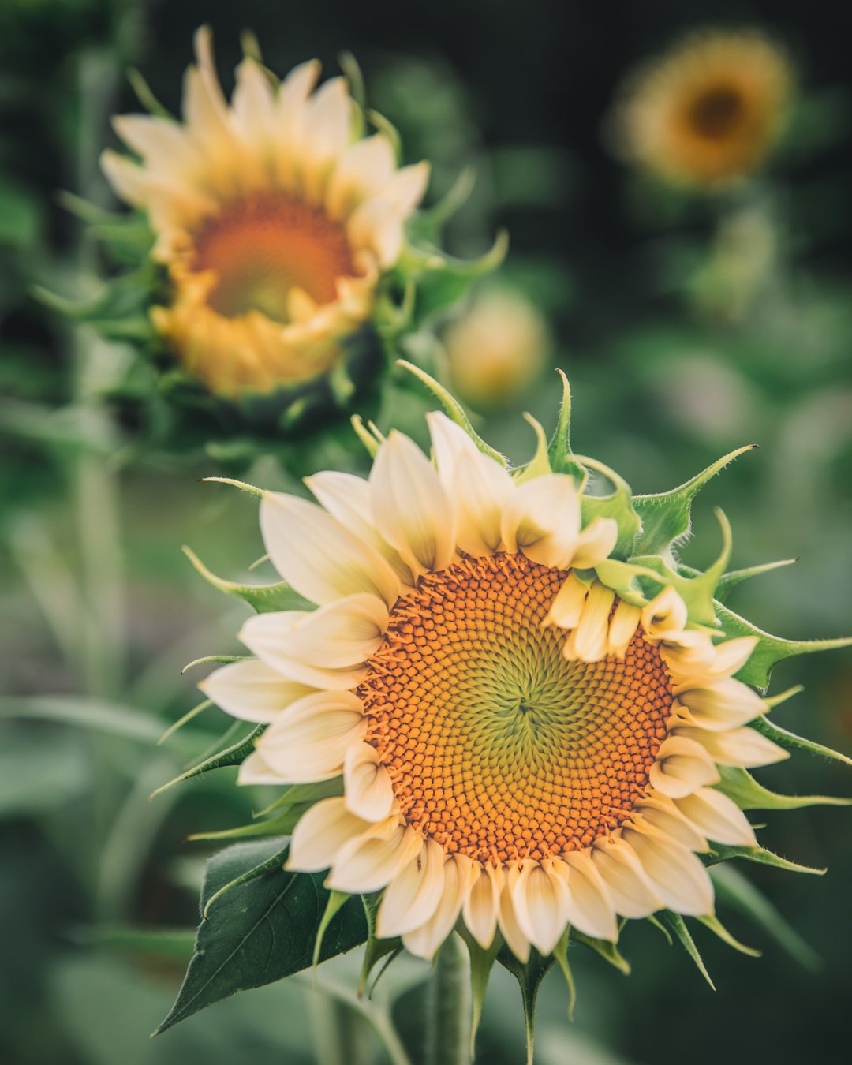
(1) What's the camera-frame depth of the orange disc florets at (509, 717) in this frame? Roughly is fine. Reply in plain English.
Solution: The camera is separated from the orange disc florets at (509, 717) by 43 cm.
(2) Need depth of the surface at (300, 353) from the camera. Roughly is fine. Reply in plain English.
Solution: The camera sees the surface at (300, 353) at a depth of 54 cm.
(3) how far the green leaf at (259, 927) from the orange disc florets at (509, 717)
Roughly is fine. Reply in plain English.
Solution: As the crow flies, the green leaf at (259, 927) to the orange disc florets at (509, 717) is 8 cm.
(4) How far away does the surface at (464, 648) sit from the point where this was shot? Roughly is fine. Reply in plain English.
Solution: The image puts the surface at (464, 648) at a depth of 42 cm.
